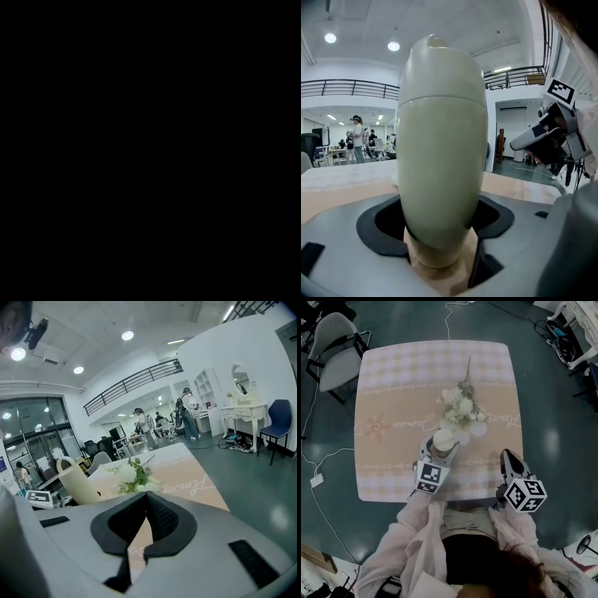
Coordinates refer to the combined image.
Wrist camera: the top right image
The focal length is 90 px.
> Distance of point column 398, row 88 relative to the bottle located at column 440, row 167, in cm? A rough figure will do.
I'd say 561 centimeters.
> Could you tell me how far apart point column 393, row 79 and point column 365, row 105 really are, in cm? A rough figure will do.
Around 218 centimeters.
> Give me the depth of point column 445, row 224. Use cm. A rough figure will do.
Roughly 6 centimeters from the viewpoint.
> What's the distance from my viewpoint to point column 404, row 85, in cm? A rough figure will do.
Somewhere near 6 centimeters.
